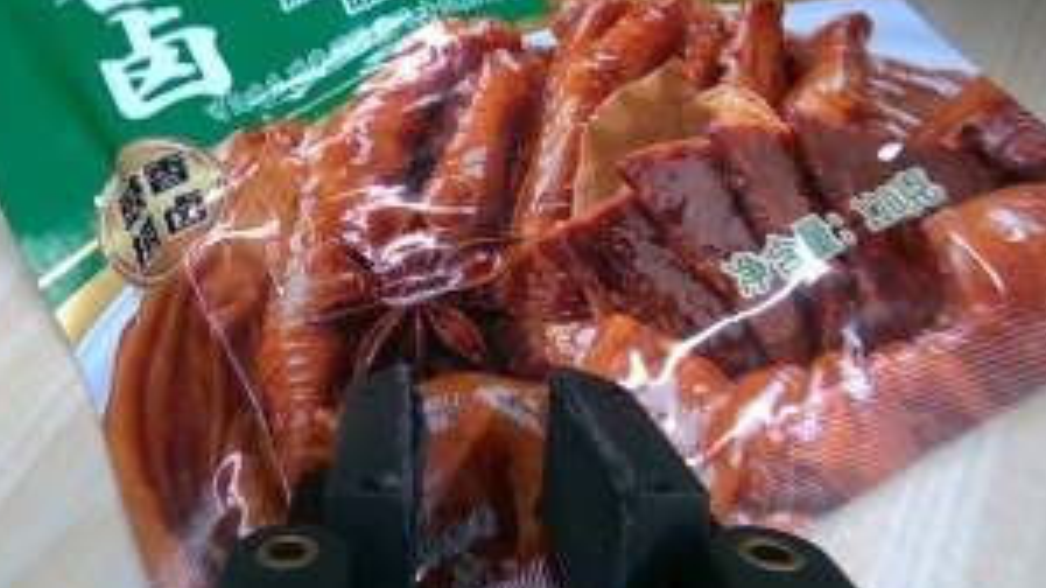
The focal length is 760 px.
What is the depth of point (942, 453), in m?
0.12
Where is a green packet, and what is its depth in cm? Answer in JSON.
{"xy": [669, 180], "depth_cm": 12.5}
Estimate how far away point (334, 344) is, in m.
0.12
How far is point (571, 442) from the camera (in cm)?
8.4
